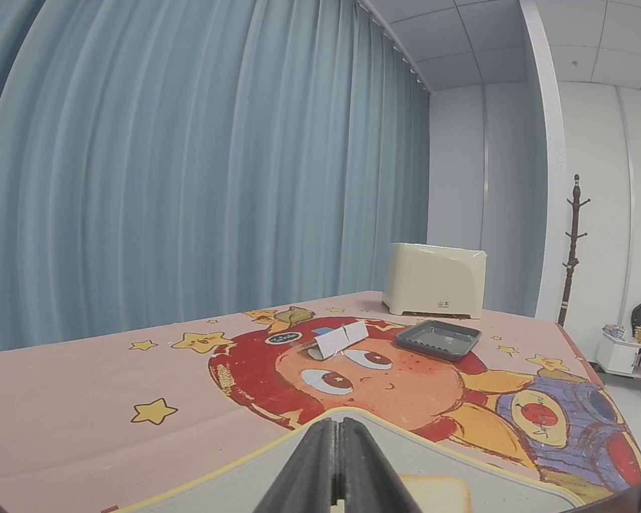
**Question:** Find the difference in distance from the camera, the surface at x=243, y=360 versus the surface at x=497, y=392. [inches]
**Answer:** 2.7

**Question:** How far is the surface at x=162, y=133 from me, looking through this camera in inches?
**Answer:** 30.8

**Question:** How far from the camera would you say the surface at x=281, y=199 is in inches?
**Answer:** 48.5

**Question:** How far into the scene is the surface at x=301, y=91, counting from the camera in inches?
**Answer:** 48.8

**Question:** Give the 3D distance separating the surface at x=243, y=360 and the surface at x=301, y=91. [inches]
**Answer:** 53.4

**Question:** camera to the surface at x=295, y=148 longer than camera to the surface at x=99, y=170?
**Answer:** yes

